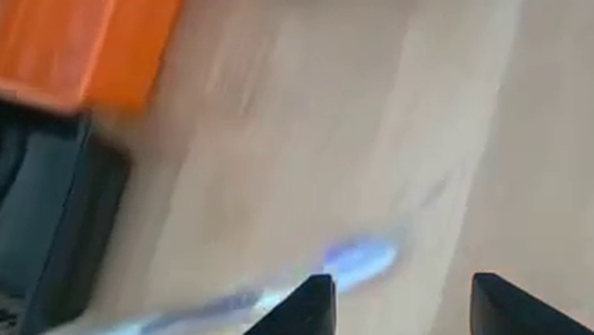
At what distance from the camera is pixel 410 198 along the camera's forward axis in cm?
25.0

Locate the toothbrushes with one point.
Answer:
[339,262]

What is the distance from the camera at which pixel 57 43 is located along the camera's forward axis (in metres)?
0.341

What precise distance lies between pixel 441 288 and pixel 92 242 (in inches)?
6.45

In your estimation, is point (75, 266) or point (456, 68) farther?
point (75, 266)

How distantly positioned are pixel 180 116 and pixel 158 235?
0.060 metres

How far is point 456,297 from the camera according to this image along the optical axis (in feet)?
0.769

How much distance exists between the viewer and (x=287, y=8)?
0.292 m

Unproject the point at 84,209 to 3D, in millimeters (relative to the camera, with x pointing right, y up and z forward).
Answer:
(-95, -19, 274)

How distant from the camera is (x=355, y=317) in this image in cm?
24.9

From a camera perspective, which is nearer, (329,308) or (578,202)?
(329,308)

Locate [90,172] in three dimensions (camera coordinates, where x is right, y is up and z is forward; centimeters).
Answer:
(-9.1, -0.3, 26.9)

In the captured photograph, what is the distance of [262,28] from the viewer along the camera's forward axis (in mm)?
295

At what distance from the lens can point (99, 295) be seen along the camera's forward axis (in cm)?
30.1

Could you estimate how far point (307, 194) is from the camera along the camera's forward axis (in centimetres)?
26.9

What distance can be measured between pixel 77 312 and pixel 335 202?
0.137 meters

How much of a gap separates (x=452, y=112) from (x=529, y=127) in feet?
0.106

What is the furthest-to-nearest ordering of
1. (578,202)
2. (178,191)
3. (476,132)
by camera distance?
(178,191)
(476,132)
(578,202)
